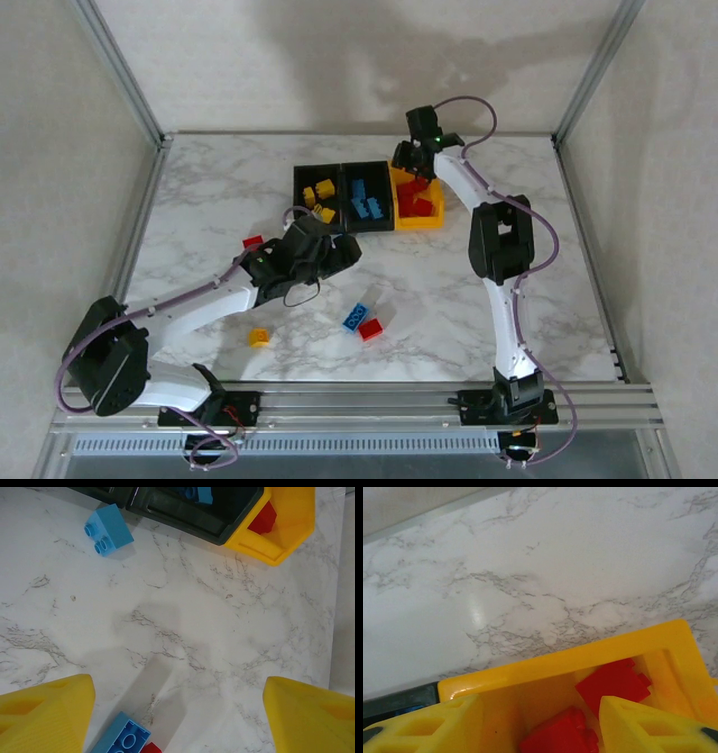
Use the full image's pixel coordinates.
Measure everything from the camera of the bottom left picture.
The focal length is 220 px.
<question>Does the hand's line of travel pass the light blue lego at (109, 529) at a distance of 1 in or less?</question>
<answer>No.</answer>
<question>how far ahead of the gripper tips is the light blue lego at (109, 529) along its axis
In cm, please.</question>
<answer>I'd say 11.2 cm.</answer>
